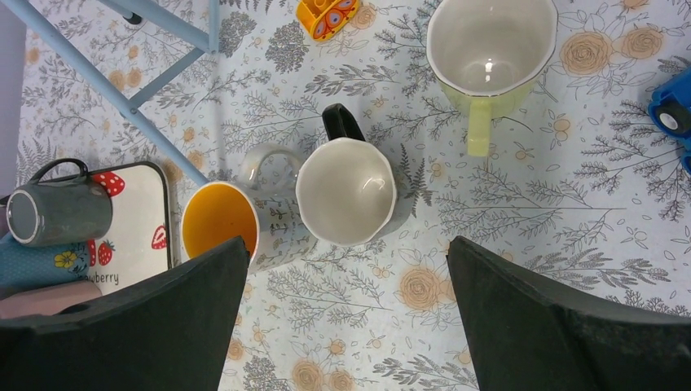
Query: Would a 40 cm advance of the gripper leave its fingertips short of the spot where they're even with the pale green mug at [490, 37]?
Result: no
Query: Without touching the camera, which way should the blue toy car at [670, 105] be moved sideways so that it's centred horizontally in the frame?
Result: left
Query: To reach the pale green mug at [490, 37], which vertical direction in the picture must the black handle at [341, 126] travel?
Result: up
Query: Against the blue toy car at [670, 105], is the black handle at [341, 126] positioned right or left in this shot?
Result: left
